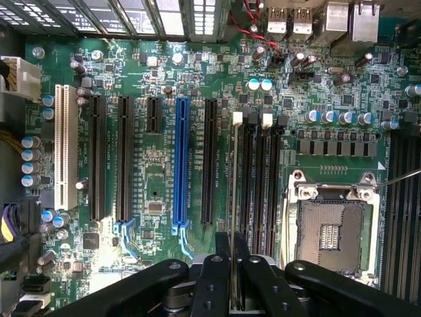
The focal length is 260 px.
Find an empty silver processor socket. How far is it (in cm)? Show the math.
Location: (333, 229)
Edges: (281, 215), (377, 225)
Size in pixels = √((377 - 281)² + (225 - 215)²) = 97 px
Physical size ≈ 7.8 cm
Depth = focal length × physical size / size in pixels = 260 × 7.8 / 97 = 20.9 cm
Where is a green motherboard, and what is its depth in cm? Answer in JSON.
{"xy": [158, 178], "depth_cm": 19.5}
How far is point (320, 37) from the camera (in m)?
0.178
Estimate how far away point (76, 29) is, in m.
0.178
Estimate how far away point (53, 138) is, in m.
0.186
